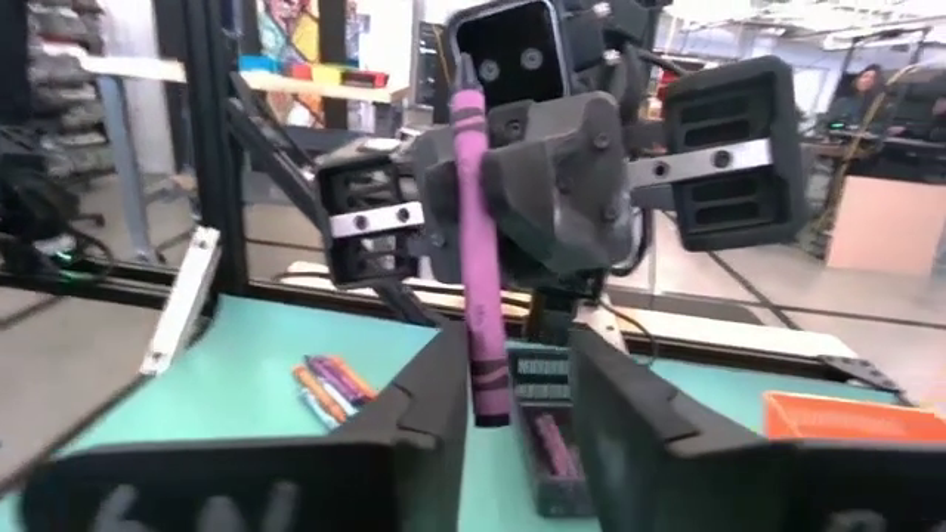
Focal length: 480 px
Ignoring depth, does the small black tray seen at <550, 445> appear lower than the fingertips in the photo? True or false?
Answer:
True.
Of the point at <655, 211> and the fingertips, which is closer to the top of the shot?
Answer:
The point at <655, 211>.
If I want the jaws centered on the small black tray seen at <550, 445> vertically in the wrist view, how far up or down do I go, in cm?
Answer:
Down: 21.7 centimetres.
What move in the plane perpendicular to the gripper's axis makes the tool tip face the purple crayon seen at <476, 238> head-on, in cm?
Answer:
Left: 1.1 centimetres / up: 2.1 centimetres.
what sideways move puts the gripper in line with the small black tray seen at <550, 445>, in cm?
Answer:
Right: 4.7 centimetres.
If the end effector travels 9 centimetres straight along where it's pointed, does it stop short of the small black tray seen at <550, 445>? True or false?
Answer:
True.
